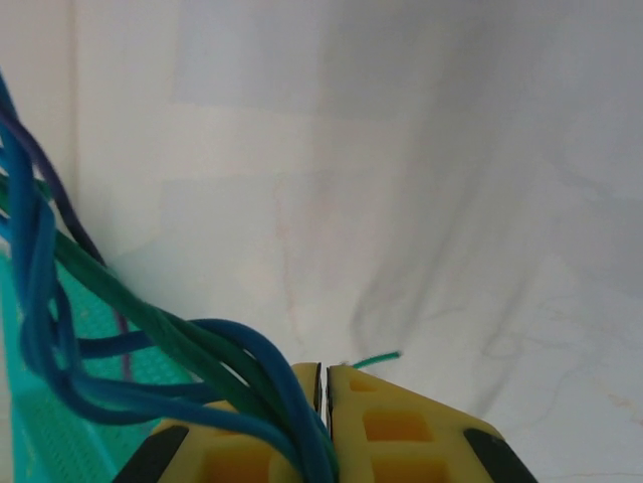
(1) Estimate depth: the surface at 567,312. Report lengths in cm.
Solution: That's 16.5 centimetres.
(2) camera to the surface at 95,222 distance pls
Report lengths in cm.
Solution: Close to 50.7 centimetres.
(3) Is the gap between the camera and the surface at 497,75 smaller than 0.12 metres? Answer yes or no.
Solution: No.
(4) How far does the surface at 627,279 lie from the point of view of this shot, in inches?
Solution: It's about 5.9 inches away.
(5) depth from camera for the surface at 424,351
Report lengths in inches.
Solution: Roughly 8.4 inches.
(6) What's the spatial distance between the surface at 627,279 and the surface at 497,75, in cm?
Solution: Just about 9.6 centimetres.
